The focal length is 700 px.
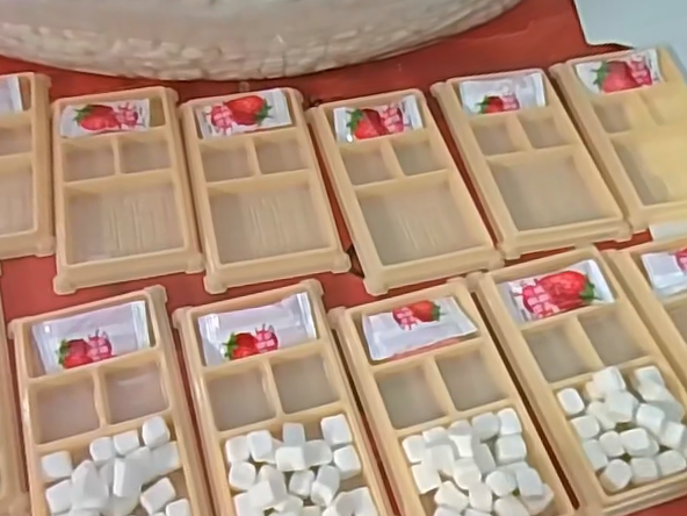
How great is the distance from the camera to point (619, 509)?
1.105ft

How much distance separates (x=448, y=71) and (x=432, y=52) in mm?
23

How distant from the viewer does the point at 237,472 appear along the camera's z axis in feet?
1.047

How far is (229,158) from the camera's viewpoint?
16.68 inches

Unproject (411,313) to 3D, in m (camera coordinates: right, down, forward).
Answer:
(0.035, 0.029, 0.375)

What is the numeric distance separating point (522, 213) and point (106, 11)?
26.4 centimetres

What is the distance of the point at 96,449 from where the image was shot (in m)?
0.322

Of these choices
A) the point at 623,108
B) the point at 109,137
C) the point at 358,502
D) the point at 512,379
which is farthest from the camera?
the point at 623,108

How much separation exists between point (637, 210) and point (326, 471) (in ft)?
0.797

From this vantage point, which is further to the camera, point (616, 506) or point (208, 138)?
point (208, 138)

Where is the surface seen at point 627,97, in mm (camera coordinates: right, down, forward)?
(186, -106, 471)

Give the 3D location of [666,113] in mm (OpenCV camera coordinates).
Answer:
(207, -94, 464)

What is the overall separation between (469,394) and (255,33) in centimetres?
23.2

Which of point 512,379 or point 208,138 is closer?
point 512,379

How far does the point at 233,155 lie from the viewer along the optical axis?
1.393ft

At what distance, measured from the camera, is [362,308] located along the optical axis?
37.5cm

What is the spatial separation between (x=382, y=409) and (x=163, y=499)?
11.0cm

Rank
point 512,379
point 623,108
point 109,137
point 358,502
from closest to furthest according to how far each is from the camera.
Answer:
point 358,502 < point 512,379 < point 109,137 < point 623,108

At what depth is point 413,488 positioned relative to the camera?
328 millimetres

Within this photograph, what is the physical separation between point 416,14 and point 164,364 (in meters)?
0.259

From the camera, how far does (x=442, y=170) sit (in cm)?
43.3

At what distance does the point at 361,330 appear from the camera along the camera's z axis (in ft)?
1.202

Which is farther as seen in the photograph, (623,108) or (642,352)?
(623,108)
